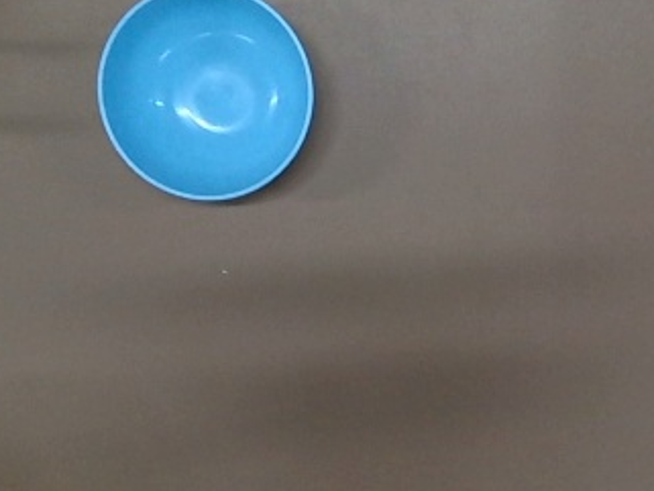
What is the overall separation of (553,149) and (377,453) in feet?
0.846

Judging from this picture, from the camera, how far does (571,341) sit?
0.564m

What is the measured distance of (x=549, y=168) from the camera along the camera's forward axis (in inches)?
21.42

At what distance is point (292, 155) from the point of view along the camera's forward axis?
519 millimetres

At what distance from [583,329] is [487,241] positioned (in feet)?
0.316

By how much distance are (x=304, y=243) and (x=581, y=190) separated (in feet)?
0.657

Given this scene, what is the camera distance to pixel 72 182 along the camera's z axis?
0.575 m

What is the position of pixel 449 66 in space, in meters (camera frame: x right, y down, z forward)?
(0.085, -0.124, 0.539)

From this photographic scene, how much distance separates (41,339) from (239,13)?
0.278 meters

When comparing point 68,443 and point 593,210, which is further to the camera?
point 68,443

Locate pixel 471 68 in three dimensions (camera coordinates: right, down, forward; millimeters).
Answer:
(100, -122, 537)

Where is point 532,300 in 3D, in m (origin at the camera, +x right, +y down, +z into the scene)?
(0.149, 0.040, 0.561)

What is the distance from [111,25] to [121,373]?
0.249 metres

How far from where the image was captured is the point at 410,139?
21.63 inches

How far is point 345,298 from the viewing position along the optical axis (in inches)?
22.56

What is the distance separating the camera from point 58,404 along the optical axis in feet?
1.987

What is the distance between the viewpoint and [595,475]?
57.9 centimetres

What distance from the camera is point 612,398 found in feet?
1.864

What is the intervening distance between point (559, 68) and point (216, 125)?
0.239m

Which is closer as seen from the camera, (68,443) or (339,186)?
(339,186)
